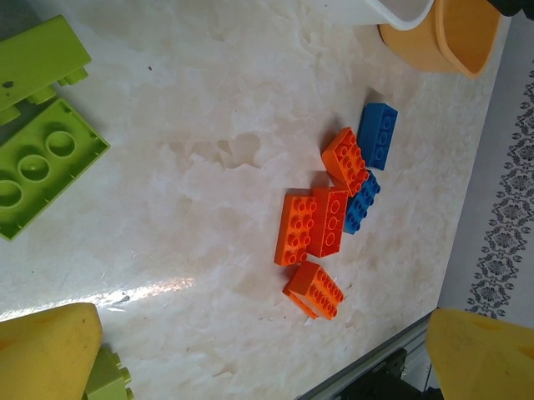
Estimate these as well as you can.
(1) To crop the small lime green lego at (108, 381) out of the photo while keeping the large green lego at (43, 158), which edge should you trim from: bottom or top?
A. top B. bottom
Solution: B. bottom
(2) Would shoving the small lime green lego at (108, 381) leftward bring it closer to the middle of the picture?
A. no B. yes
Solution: A. no
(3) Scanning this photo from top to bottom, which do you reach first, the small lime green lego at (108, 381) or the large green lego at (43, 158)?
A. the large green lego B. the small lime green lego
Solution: A. the large green lego
